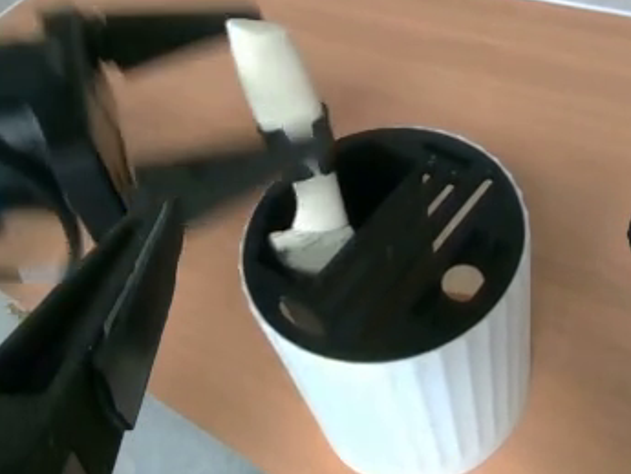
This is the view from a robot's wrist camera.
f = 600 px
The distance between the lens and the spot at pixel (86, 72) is 25 cm.
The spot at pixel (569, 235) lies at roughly 50 cm from the camera.
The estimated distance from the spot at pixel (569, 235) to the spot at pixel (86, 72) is 41 cm.
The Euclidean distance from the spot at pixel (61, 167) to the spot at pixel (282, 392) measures 30 cm.
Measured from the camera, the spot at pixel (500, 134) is 59 cm away.
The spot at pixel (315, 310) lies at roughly 29 cm from the camera.
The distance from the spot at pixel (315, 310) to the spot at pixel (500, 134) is 38 cm.
